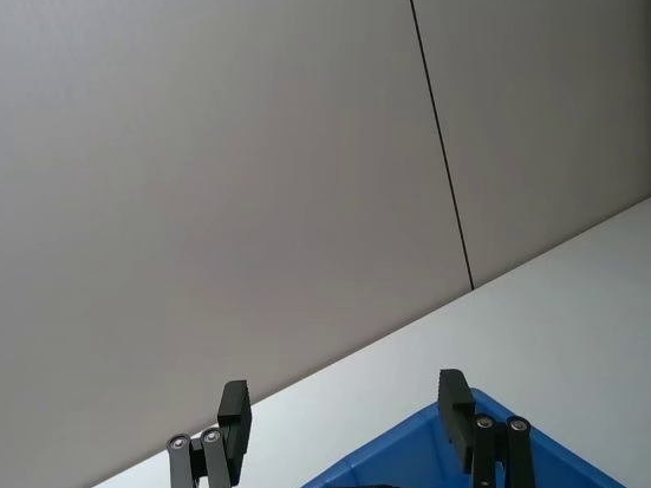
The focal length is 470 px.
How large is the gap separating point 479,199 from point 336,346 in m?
0.294

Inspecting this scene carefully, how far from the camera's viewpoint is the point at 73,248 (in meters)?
0.473

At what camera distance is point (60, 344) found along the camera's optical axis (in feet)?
1.585

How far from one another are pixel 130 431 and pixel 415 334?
0.367 meters

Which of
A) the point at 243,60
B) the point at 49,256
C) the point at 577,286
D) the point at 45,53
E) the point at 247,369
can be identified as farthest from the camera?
the point at 577,286

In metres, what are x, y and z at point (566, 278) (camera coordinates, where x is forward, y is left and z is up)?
(0.647, -0.334, -0.047)

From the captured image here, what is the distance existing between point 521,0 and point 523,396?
52.0 centimetres

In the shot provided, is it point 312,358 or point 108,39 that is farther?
point 312,358

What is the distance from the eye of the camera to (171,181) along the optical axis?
50.0 cm

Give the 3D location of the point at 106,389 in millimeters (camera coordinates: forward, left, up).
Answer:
(510, 241, -160)

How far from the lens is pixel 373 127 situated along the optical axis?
0.587 m

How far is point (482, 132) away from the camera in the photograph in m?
0.654

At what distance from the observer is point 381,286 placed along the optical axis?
634mm

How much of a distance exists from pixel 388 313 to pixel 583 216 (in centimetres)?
38.2

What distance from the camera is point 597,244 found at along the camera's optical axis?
711 mm

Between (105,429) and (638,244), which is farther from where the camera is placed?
(638,244)

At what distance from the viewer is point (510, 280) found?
685 millimetres

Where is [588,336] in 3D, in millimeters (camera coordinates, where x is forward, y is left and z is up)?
(521, -294, -103)

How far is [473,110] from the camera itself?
64.0 cm

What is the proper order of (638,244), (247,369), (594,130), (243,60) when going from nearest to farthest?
(243,60)
(247,369)
(638,244)
(594,130)

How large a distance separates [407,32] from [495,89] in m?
0.158

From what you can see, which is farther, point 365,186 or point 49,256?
point 365,186

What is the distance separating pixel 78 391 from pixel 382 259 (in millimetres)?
391
